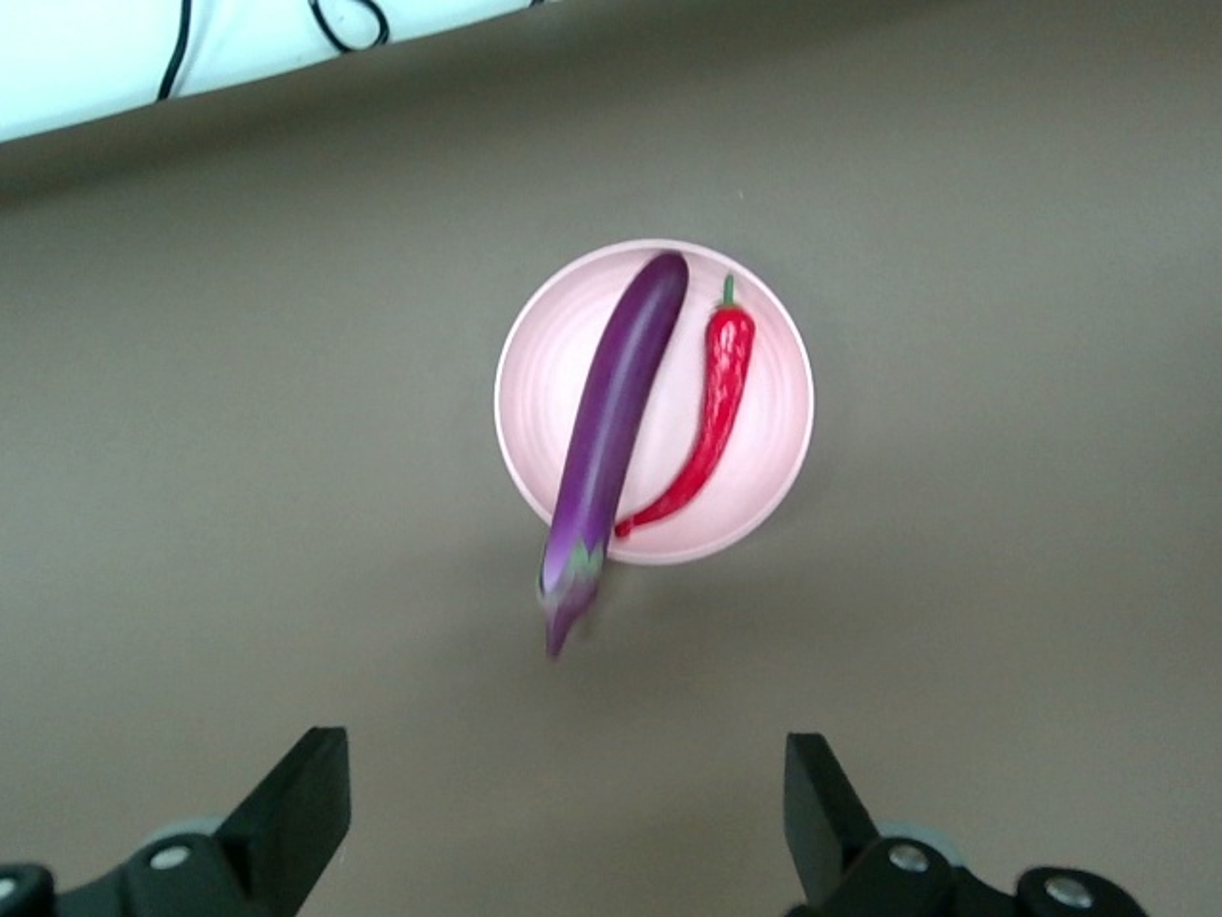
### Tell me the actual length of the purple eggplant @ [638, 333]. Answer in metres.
0.239

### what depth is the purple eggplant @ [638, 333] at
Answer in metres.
0.440

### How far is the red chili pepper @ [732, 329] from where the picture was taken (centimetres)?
45.3

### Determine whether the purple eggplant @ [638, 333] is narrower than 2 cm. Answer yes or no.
no

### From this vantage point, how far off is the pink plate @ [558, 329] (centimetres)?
47.2

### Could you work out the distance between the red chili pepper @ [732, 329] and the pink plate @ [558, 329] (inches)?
4.3

